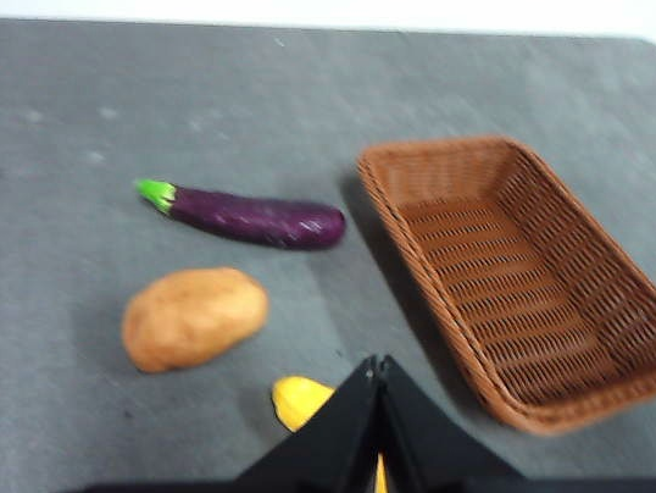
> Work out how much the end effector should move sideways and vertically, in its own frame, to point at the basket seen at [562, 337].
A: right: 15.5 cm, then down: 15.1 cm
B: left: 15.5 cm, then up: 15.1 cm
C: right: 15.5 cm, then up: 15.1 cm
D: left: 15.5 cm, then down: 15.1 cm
A
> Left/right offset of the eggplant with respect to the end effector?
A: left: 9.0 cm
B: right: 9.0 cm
A
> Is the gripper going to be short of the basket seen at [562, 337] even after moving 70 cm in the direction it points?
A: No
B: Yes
A
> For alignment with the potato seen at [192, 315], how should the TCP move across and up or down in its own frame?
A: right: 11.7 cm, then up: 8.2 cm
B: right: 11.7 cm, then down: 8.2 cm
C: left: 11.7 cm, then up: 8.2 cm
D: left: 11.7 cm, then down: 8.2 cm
D
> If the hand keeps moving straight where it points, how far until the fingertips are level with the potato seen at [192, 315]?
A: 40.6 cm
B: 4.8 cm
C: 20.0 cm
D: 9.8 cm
C
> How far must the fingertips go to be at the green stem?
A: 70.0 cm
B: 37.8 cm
B
